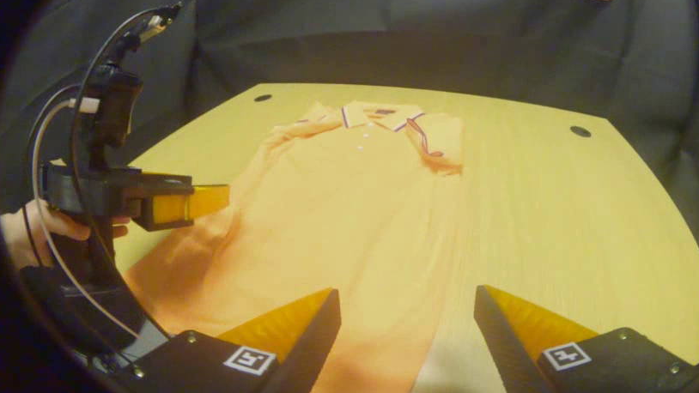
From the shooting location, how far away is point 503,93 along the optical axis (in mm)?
588

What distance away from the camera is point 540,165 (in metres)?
0.354

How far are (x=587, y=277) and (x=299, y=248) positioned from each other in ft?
1.037

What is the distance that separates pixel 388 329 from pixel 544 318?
0.481ft

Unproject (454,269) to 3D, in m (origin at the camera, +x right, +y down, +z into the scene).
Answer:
(0.100, 0.084, 0.246)

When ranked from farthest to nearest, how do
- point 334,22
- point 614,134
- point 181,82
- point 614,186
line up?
point 181,82
point 334,22
point 614,134
point 614,186

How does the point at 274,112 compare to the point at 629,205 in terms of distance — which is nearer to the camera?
the point at 629,205

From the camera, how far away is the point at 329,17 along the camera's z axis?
62.5 cm

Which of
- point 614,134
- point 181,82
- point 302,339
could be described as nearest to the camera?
point 302,339

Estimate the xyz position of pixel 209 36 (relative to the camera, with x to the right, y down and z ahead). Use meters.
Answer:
(-0.601, -0.676, 0.800)

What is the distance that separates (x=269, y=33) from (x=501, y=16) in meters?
0.699

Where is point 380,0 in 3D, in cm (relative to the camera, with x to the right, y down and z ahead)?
(5.0, -58.0, 54.2)

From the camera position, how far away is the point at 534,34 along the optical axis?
44.0cm

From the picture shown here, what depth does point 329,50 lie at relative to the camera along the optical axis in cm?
69.6

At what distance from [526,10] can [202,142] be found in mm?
841

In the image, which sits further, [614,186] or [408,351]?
[614,186]

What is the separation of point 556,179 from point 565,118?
0.317 m

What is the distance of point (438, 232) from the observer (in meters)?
0.288

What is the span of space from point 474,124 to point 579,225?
12.35 inches

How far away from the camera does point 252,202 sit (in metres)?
0.357

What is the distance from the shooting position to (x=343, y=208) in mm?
336

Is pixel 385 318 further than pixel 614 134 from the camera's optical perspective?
No

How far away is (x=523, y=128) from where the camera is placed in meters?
0.456
